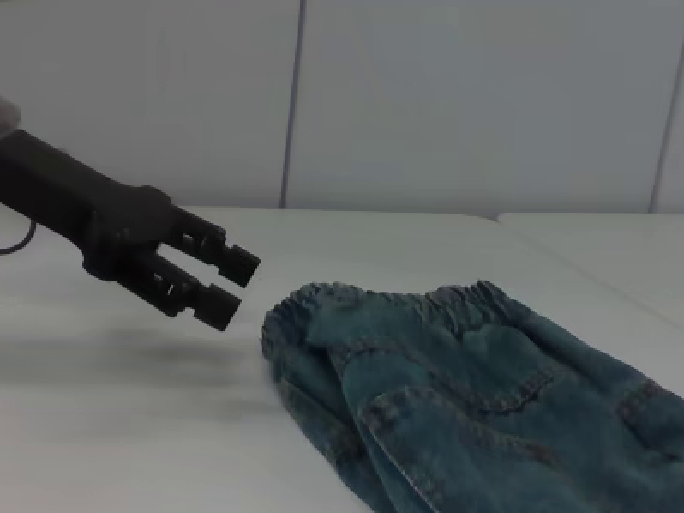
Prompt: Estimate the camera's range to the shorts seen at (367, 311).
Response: 20.6 in.

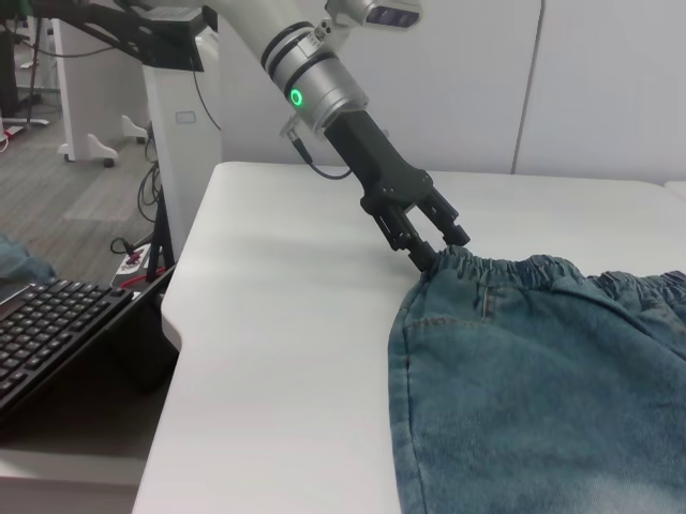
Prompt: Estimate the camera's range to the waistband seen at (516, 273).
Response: 20.6 in.

